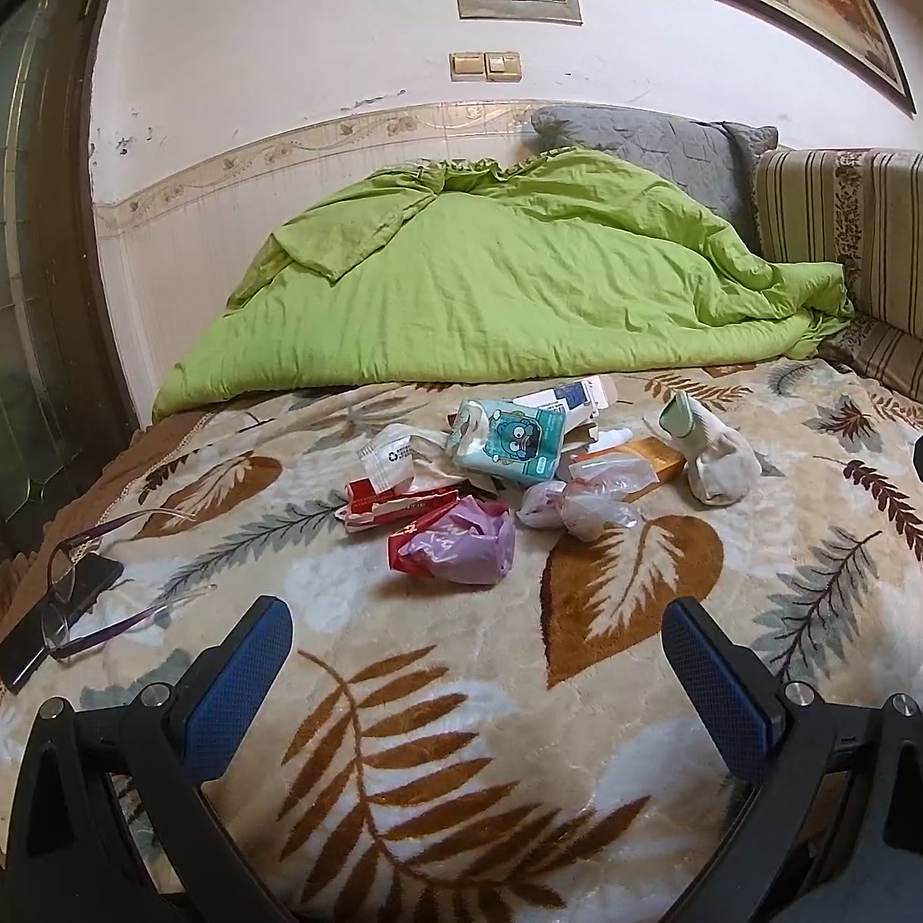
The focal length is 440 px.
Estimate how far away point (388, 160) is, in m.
0.80
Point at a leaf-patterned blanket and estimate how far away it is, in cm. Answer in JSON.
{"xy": [623, 590], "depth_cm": 23.7}
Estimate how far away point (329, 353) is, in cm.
57.9
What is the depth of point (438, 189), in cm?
70.0
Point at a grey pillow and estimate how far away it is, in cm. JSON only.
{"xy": [652, 143], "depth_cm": 73.5}
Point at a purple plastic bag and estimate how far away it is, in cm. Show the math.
Pixel: (463, 544)
Opposite edges: (444, 580), (461, 498)
Apparent size = sqrt((461 - 444)^2 + (580 - 498)^2) = 84 px
Actual size ≈ 4.5 cm
Depth = focal length * actual size / apparent size = 440 * 4.5 / 84 = 23.6 cm
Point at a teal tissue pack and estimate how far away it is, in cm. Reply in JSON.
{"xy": [510, 441], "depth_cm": 32.0}
